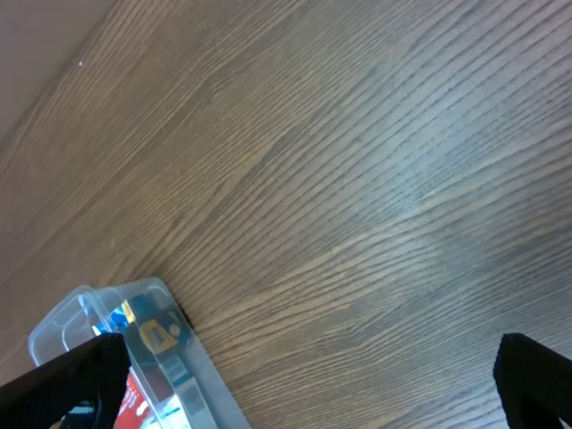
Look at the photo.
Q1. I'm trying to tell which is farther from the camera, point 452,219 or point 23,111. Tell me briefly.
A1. Point 23,111, I'd say.

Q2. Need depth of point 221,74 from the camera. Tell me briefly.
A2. The depth is 413 millimetres.

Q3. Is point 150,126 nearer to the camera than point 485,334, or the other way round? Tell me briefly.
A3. Point 485,334 is closer to the camera.

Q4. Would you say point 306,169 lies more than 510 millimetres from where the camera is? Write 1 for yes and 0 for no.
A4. 0

